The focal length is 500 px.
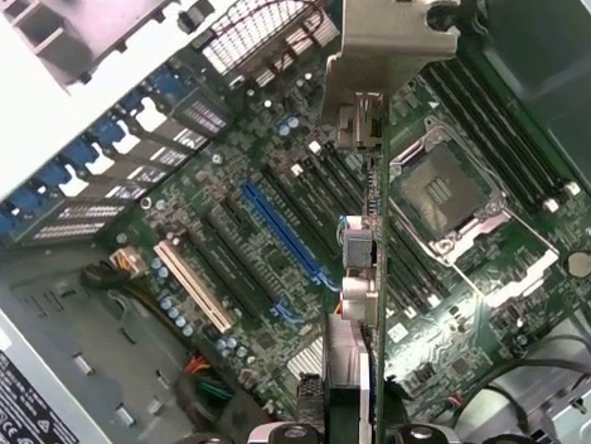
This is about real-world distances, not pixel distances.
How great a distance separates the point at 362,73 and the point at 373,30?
0.016 metres

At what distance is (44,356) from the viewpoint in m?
0.266

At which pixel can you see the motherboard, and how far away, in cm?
(238, 184), 39.8 cm

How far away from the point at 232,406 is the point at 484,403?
20.8 centimetres

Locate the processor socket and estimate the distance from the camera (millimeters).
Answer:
(440,192), 382 millimeters

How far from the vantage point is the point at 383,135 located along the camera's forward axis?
132 millimetres

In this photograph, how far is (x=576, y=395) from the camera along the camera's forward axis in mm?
305

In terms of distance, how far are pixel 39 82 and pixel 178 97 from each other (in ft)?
0.688

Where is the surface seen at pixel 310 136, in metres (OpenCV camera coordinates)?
(0.012, -0.066, 0.390)

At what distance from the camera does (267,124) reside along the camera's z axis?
0.395m

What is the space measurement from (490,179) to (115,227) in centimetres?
30.0

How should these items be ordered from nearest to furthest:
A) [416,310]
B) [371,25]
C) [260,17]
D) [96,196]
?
[371,25] → [260,17] → [96,196] → [416,310]

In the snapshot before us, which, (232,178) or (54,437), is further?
(232,178)

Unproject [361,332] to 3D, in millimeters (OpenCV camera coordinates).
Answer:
(20, 33, 148)

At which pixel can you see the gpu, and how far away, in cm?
(353, 363), 13.4 cm

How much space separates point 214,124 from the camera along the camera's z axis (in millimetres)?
366

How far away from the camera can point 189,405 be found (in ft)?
1.092

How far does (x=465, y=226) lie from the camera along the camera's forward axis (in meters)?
0.378

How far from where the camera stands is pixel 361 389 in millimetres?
126

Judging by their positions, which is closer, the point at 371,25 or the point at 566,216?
the point at 371,25
